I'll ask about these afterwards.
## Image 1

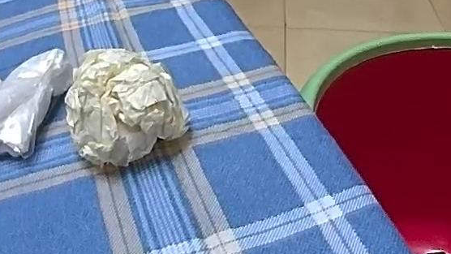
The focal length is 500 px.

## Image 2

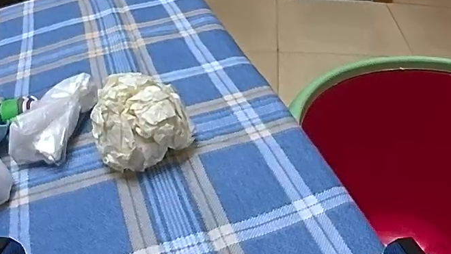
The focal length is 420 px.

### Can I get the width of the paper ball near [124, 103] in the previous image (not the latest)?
I'd put it at 5.2cm.

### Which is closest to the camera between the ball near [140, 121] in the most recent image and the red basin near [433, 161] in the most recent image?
The ball, I think.

